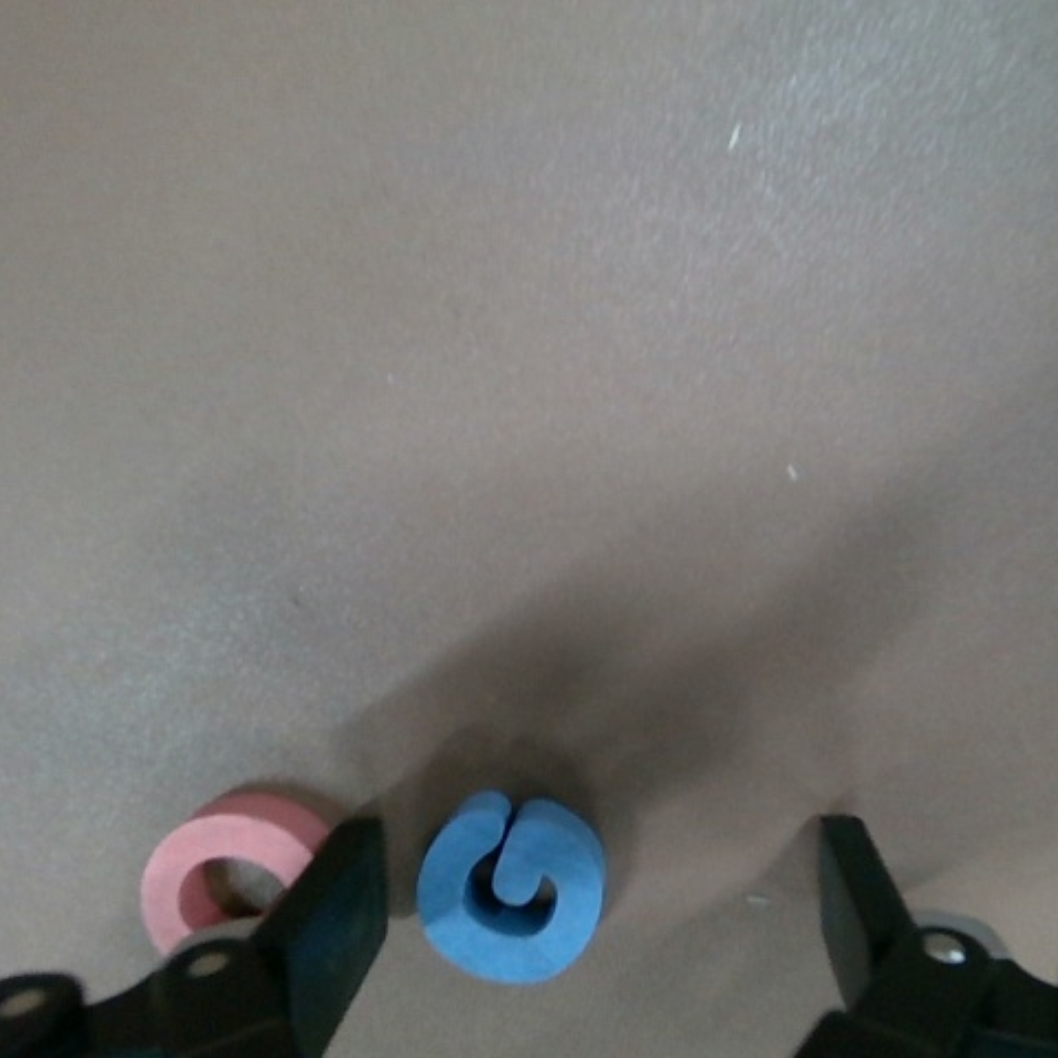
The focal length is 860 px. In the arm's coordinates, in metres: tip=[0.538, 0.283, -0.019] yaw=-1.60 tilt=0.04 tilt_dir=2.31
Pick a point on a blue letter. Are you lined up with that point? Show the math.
Blue letter: pixel (510, 887)
Where the gripper would land: (601, 843)
Gap right in the image: about -0.014 m
Gap up in the image: about 0.003 m
Image right, in the arm's axes = (cos(yaw), sin(yaw)) = (cos(-1.60), sin(-1.60)) = (-0.029, -1.000)
Image up, in the arm's axes = (-sin(yaw), cos(yaw)) = (1.000, -0.029)
Move = gap right * image right + gap up * image up = -0.014 * (-0.029, -1.000) + 0.003 * (1.000, -0.029) = (0.003, 0.014) m
Target = tip + move = (0.538, 0.283) + (0.003, 0.014) = (0.541, 0.297) m
Length of the move = sqrt(0.003^2 + 0.014^2) = 0.014 m
Lined up (within 0.02 m)? 0.014 < 0.02, so yes
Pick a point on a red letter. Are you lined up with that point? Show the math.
Red letter: pixel (234, 869)
Where the gripper would land: (601, 843)
Gap right in the image: about -0.064 m
Gap up in the image: about 0.002 m
Image right, in the arm's axes = (cos(yaw), sin(yaw)) = (cos(-1.60), sin(-1.60)) = (-0.029, -1.000)
Image up, in the arm's axes = (-sin(yaw), cos(yaw)) = (1.000, -0.029)
Move = gap right * image right + gap up * image up = -0.064 * (-0.029, -1.000) + 0.002 * (1.000, -0.029) = (0.004, 0.064) m
Target = tip + move = (0.538, 0.283) + (0.004, 0.064) = (0.542, 0.347) m
Length of the move = sqrt(0.004^2 + 0.064^2) = 0.064 m
Lined up (within 0.02 m)? 0.064 >= 0.02, so no
